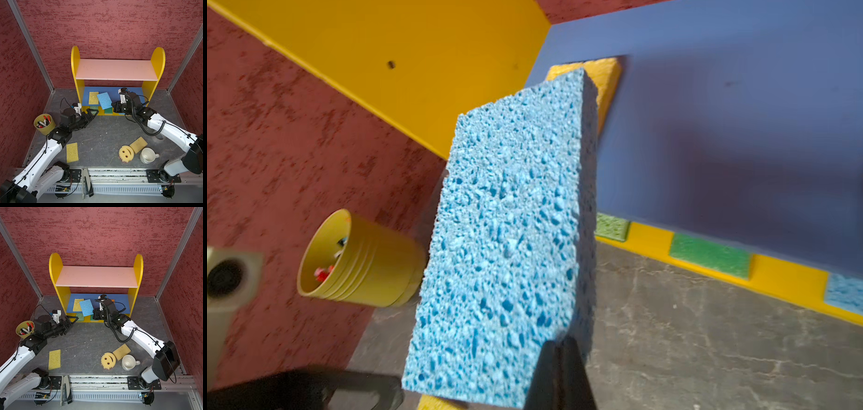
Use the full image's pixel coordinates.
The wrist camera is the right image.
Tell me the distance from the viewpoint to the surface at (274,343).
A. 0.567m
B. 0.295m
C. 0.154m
A
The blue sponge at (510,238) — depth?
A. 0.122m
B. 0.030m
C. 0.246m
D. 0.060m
A
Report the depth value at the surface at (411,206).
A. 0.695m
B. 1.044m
A
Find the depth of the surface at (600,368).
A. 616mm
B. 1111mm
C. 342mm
C
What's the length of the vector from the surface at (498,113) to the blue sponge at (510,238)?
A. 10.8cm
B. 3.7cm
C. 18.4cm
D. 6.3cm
D
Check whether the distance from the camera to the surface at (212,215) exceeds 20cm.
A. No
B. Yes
B
